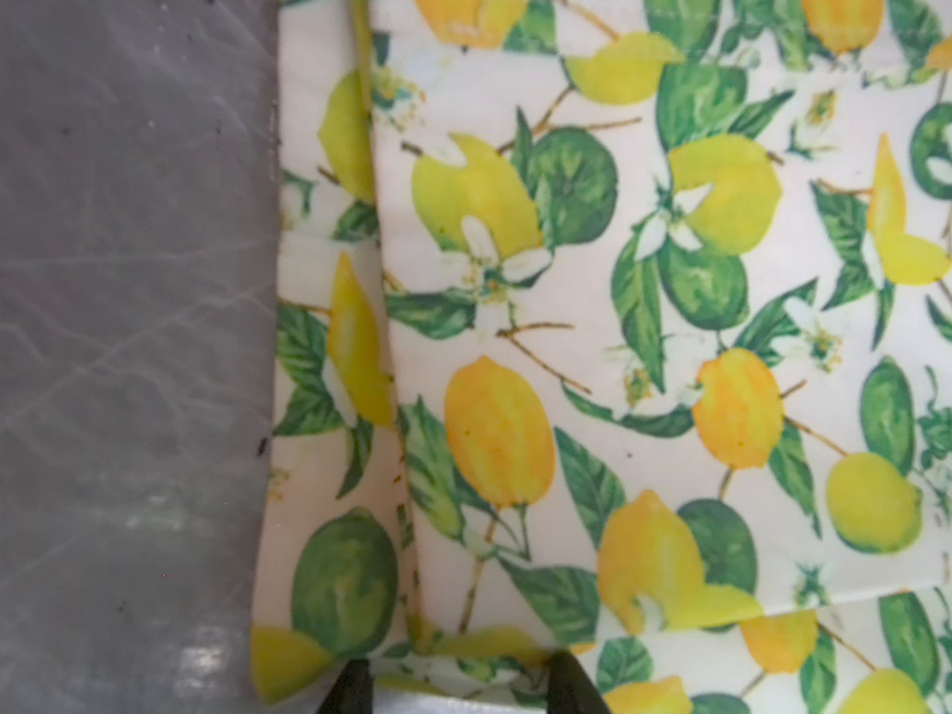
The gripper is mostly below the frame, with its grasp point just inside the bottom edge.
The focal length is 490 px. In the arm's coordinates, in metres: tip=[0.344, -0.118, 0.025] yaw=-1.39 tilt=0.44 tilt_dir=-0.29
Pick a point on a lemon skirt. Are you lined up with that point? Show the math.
Lemon skirt: pixel (762, 357)
Where the gripper would land: (466, 680)
Gap right in the image ≈ 0.068 m
Gap up in the image ≈ 0.059 m
Image right, in the arm's axes = (cos(yaw), sin(yaw)) = (cos(-1.39), sin(-1.39)) = (0.180, -0.984)
Image up, in the arm's axes = (-sin(yaw), cos(yaw)) = (0.984, 0.180)
Move = gap right × image right + gap up × image up = 0.068 × (0.180, -0.984) + 0.059 × (0.984, 0.180) = (0.070, -0.056) m
New position = tip + move = (0.344, -0.118) + (0.070, -0.056) = (0.414, -0.174) m
Length of the move = √(0.070² + (-0.056)²) = 0.090 m
Lined up (within 0.02 m)? 0.090 ≥ 0.02, so no
